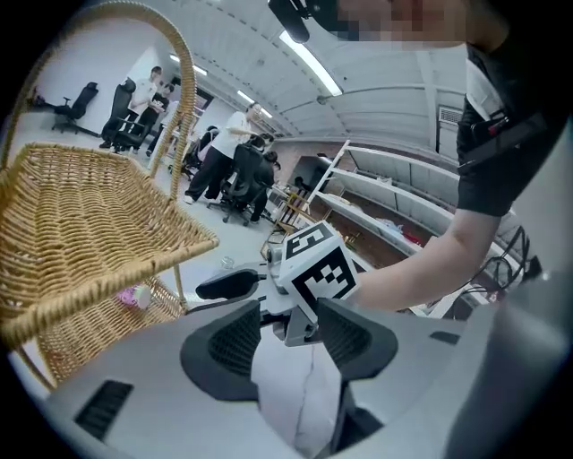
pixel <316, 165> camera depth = 244.6 cm
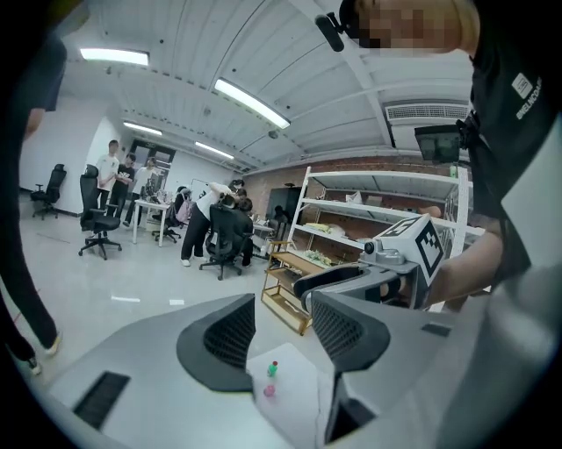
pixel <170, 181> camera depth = 383.4 cm
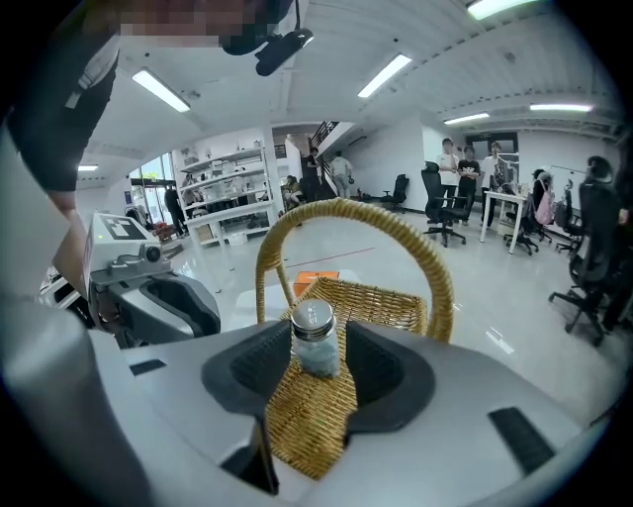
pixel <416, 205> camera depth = 364.4 cm
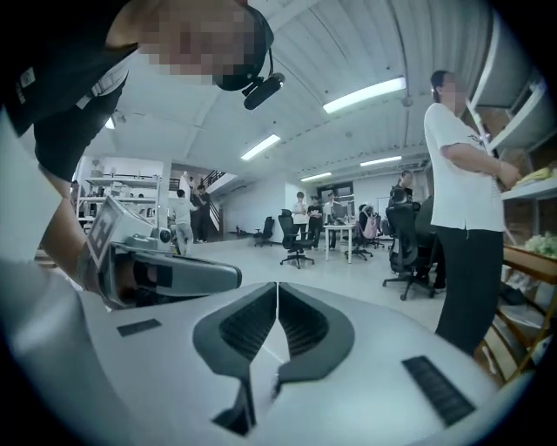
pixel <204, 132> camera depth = 238.5 cm
